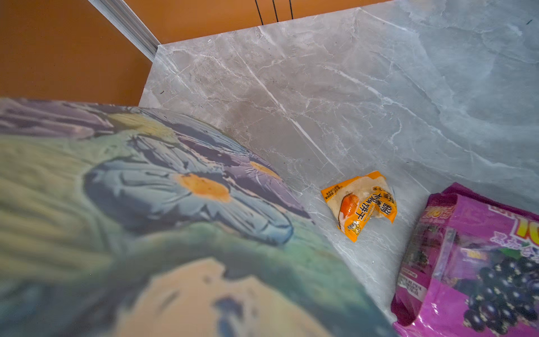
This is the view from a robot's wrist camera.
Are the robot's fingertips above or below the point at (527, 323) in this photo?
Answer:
Above
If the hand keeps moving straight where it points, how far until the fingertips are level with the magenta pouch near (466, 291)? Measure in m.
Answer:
About 0.046 m
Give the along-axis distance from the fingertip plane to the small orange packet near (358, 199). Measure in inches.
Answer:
About 5.6 in
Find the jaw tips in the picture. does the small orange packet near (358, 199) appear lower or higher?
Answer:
Higher
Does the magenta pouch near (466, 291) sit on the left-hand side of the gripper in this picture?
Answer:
No
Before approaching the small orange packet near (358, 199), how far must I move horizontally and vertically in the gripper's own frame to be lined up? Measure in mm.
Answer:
Right: 124 mm, then down: 62 mm
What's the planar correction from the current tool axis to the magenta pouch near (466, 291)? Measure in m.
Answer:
Right: 0.187 m, then down: 0.088 m
